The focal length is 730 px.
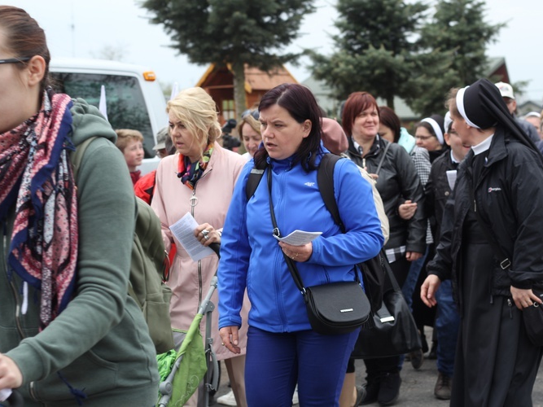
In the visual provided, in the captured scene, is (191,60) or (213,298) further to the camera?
(191,60)

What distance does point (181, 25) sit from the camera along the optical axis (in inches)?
1174

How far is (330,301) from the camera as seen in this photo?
3317 millimetres

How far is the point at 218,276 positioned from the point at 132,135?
10.9ft

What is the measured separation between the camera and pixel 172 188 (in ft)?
15.6

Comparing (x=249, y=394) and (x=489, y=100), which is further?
(x=489, y=100)

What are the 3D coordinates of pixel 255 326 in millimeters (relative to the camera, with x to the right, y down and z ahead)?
(-79, 597, 3517)

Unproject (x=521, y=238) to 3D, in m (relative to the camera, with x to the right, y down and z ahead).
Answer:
(1.40, 0.19, 4.04)

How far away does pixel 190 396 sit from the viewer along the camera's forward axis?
4.11 meters

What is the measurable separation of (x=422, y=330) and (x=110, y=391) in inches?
215

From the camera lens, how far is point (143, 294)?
2.32m

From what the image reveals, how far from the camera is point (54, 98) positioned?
6.57ft

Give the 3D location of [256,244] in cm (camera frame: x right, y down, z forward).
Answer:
(-7, 20, 352)

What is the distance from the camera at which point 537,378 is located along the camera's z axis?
20.8 ft

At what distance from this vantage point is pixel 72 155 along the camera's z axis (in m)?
1.93

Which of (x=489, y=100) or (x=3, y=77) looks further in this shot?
(x=489, y=100)

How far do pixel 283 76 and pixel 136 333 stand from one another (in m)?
36.3

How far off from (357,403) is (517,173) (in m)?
1.95

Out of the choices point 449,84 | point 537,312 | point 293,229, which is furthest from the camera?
point 449,84

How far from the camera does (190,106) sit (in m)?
4.67

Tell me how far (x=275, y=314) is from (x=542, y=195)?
5.64ft

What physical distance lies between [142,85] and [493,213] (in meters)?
4.94

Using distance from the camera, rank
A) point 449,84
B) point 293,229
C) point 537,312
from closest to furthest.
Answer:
point 293,229
point 537,312
point 449,84
